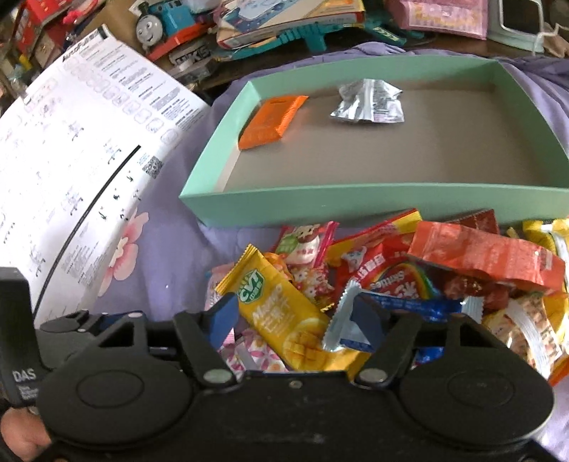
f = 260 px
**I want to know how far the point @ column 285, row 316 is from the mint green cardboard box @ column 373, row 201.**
0.110 m.

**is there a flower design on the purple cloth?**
yes, a pink one

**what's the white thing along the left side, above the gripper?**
It's a sheet of paper with printing on it, including a QR code.

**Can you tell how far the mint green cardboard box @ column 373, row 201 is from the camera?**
0.196 m.

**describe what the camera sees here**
A black gripper is over a pile of colorful wrapped snacks on a purple cloth, with an open mint green box holding two small packets behind them and a printed sheet on the left.

